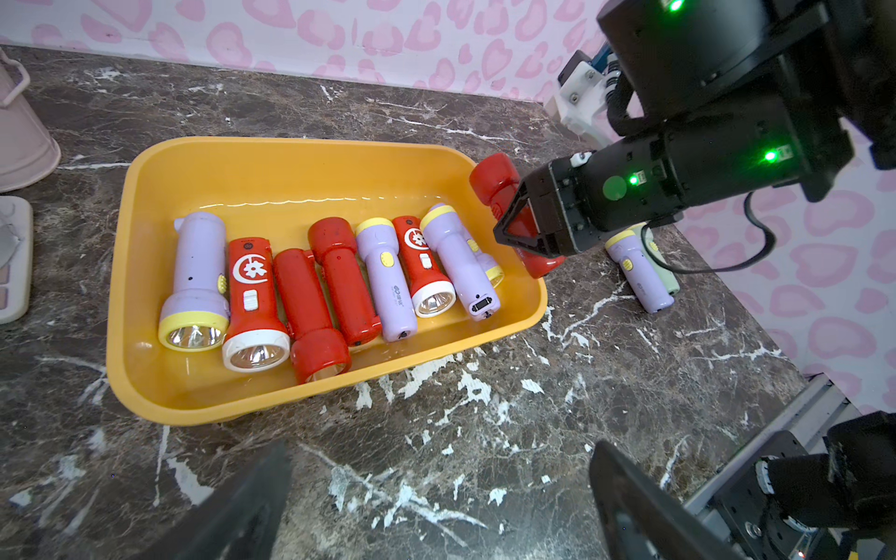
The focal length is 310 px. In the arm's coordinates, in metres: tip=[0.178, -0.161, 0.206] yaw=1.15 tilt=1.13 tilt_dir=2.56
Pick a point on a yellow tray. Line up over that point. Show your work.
Yellow tray: pixel (290, 145)
Spot straight below the gripper: (357, 498)
Offset right in the picture: about -0.120 m
Offset up in the picture: about 0.280 m
Picture right, in the arm's axes = (cos(yaw), sin(yaw)) = (cos(1.15), sin(1.15)) = (0.408, 0.913)
Picture up, in the arm's axes = (-sin(yaw), cos(yaw)) = (-0.913, 0.408)
Move = offset right * picture right + offset up * picture up = -0.120 * (0.408, 0.913) + 0.280 * (-0.913, 0.408) = (-0.305, 0.005) m
Target = tip + move = (0.178, -0.161) + (-0.305, 0.005) = (-0.127, -0.156) m
Distance to move = sqrt((-0.305)^2 + 0.005^2) = 0.305 m
Lined up already (within 0.02 m)? 0.305 >= 0.02, so no
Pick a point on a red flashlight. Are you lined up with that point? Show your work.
Red flashlight: pixel (493, 182)
Spot straight below the gripper: (357, 498)
Offset right in the picture: about 0.079 m
Offset up in the picture: about 0.239 m
Picture right, in the arm's axes = (cos(yaw), sin(yaw)) = (cos(1.15), sin(1.15)) = (0.408, 0.913)
Picture up, in the arm's axes = (-sin(yaw), cos(yaw)) = (-0.913, 0.408)
Move = offset right * picture right + offset up * picture up = 0.079 * (0.408, 0.913) + 0.239 * (-0.913, 0.408) = (-0.186, 0.170) m
Target = tip + move = (0.178, -0.161) + (-0.186, 0.170) = (-0.008, 0.009) m
Distance to move = sqrt((-0.186)^2 + 0.170^2) = 0.252 m
Lined up (within 0.02 m)? 0.252 >= 0.02, so no
